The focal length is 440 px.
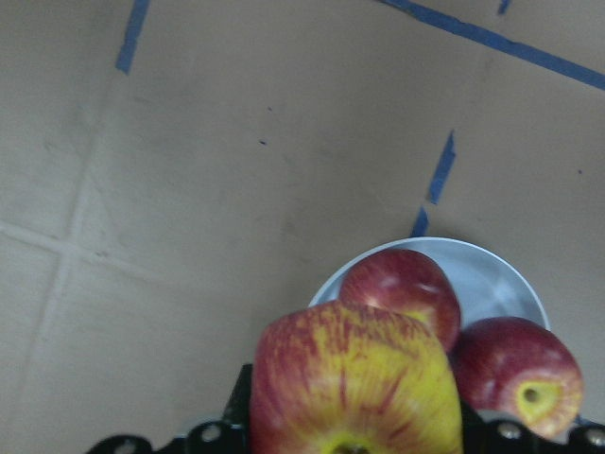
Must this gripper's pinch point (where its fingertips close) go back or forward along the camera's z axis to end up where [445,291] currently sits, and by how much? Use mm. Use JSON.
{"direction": "forward", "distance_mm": 93}

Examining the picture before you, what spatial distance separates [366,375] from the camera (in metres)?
0.11

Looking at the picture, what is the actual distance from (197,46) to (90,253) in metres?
0.16

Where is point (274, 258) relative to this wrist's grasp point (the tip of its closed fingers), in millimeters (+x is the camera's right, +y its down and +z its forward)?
(-33, -36, 154)

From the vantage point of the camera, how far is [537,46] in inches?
11.72

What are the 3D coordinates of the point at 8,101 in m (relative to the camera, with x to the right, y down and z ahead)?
(-0.202, -0.087, 0.299)

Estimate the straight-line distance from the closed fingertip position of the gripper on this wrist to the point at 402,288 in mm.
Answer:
101

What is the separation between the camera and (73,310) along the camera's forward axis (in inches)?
12.54

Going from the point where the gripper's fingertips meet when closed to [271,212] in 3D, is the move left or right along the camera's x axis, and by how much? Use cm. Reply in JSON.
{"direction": "left", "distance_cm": 3.5}

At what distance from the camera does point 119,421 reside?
12.99 inches

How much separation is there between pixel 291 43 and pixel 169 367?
24.7 cm

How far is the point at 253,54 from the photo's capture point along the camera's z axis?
0.30 meters

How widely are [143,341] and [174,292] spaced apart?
0.146 feet

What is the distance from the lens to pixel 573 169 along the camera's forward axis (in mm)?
308

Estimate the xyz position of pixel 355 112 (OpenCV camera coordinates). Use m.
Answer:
(0.036, -0.080, 0.302)

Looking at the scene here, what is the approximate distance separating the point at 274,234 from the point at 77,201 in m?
0.14

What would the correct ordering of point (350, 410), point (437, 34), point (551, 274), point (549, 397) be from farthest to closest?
point (551, 274) > point (437, 34) > point (549, 397) > point (350, 410)

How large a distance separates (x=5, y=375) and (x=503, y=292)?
0.37 metres

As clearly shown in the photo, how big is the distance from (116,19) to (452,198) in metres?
0.26

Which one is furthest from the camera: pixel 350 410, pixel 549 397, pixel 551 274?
pixel 551 274

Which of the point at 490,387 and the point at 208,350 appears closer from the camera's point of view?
the point at 490,387

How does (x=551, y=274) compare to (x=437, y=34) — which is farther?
(x=551, y=274)

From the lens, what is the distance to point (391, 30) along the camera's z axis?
29.5cm

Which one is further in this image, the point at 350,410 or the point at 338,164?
the point at 338,164

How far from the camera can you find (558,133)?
30.5cm

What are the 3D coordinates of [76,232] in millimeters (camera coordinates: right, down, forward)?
(-162, 3, 311)

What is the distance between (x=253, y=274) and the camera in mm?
316
